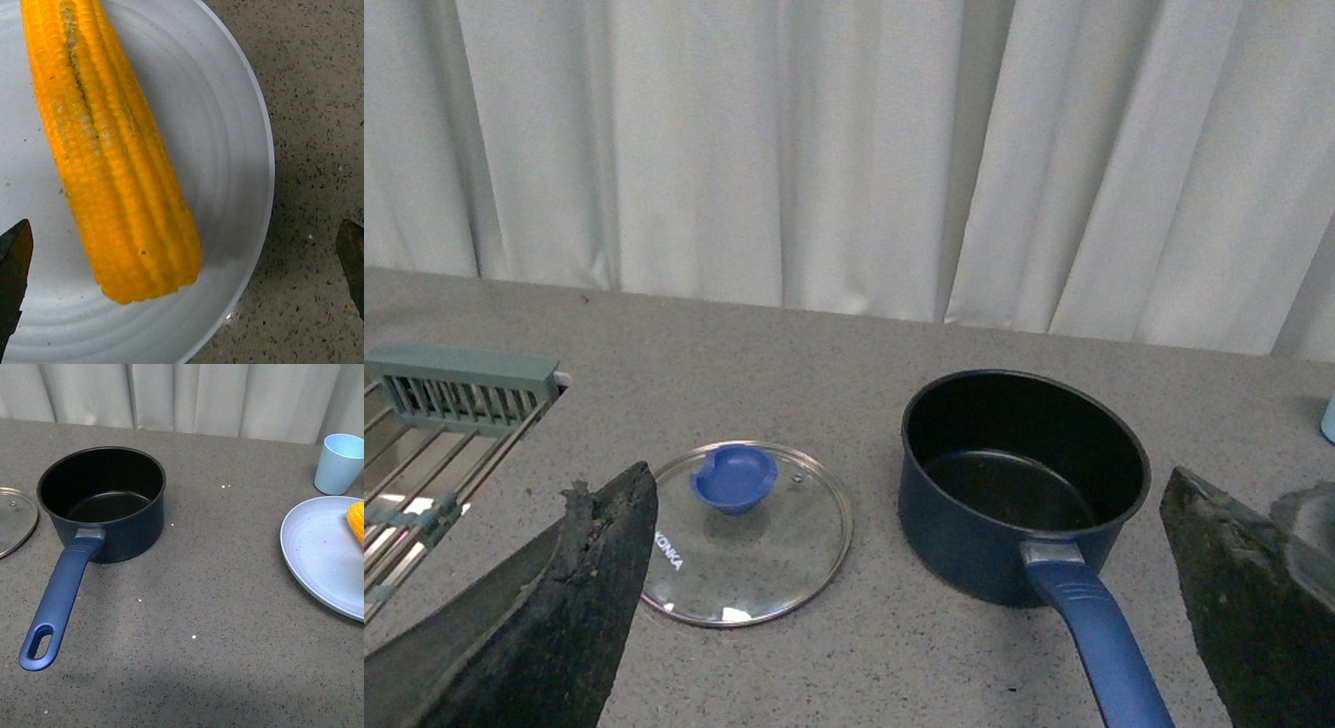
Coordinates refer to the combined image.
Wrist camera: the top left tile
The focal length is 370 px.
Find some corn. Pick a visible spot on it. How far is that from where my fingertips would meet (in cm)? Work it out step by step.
Where the fingertips would meet: at (176, 229), depth: about 10.0 cm
Corn: at (106, 132), depth: about 14.5 cm
Forward = object depth - fingertip depth = 14.5 - 10.0 = 4.5 cm
Right of the fingertips: about -2.4 cm
Down from the fingertips: about -2.8 cm
Distance = sqrt(forward^2 + right^2 + down^2) = sqrt(4.5^2 + (-2.4)^2 + (-2.8)^2) = 5.8 cm
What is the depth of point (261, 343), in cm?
18.3
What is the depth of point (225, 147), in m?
0.19
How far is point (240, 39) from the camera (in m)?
0.21
